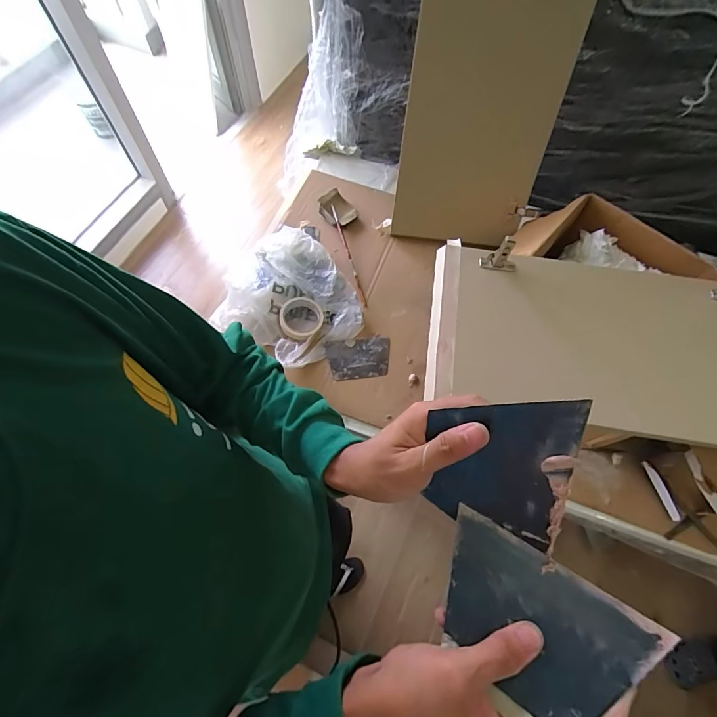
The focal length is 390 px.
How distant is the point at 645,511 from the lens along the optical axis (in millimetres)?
755

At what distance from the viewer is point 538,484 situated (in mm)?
271

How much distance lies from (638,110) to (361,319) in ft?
2.313

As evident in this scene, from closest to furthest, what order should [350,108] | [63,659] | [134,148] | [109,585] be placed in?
1. [63,659]
2. [109,585]
3. [350,108]
4. [134,148]

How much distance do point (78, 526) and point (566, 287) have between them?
31.33 inches

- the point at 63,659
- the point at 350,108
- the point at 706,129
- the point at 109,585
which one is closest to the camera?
the point at 63,659

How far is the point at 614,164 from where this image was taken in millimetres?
913

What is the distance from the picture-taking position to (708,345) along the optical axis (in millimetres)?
710

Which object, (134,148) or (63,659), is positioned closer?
(63,659)

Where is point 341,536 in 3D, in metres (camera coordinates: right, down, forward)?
(-0.032, 0.322, 0.714)

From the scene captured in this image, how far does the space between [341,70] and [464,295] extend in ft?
2.148

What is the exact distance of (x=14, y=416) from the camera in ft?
0.679

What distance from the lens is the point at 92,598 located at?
0.216 m

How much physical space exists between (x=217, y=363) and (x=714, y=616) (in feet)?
6.163

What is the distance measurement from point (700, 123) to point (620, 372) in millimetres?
520

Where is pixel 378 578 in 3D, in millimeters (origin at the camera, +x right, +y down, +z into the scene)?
(73, 797, 1429)

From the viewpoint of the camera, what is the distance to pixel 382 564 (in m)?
1.451

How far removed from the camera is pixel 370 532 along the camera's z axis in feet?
4.984

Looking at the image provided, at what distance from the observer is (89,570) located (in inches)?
8.62

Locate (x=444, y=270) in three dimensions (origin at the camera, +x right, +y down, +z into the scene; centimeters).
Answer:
(15.5, -15.7, 70.5)

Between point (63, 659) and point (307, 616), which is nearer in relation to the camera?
point (63, 659)

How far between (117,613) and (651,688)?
179.7cm

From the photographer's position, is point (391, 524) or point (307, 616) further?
point (391, 524)
